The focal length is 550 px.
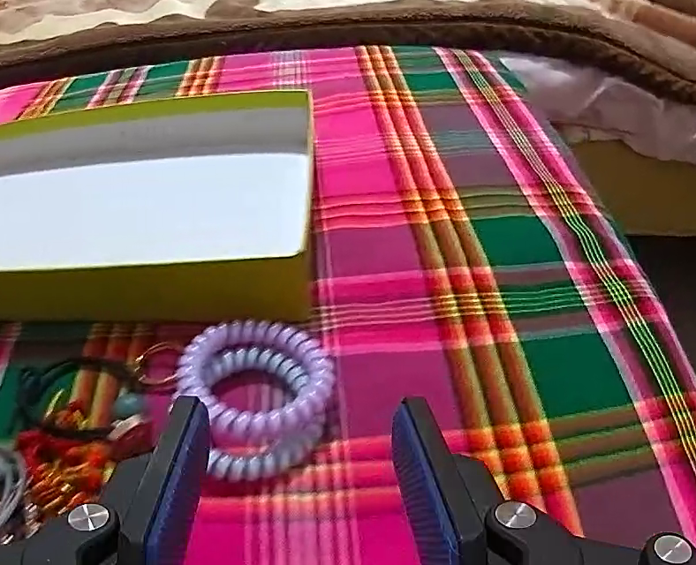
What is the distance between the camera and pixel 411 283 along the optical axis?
0.748 feet

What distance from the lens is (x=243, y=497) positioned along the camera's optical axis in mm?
158

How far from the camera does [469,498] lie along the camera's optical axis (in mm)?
83

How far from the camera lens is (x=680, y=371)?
18.9cm

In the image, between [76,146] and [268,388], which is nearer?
[268,388]

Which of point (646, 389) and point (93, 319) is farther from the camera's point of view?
point (93, 319)

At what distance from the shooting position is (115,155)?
0.31 metres

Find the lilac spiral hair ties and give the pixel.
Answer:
(257, 390)

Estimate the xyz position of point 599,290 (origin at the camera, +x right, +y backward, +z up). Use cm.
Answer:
(11.2, -22.5, -0.4)

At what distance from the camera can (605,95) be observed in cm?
56.0

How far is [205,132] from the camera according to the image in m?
0.31

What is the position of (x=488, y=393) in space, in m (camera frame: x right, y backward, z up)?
(0.051, -0.188, -0.039)

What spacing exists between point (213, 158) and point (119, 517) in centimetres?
25.8

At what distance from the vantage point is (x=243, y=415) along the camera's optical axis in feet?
0.53

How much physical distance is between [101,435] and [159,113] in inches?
8.42

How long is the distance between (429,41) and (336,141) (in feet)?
0.99

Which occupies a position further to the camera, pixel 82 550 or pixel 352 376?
pixel 352 376

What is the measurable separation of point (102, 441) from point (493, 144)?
26.6 centimetres
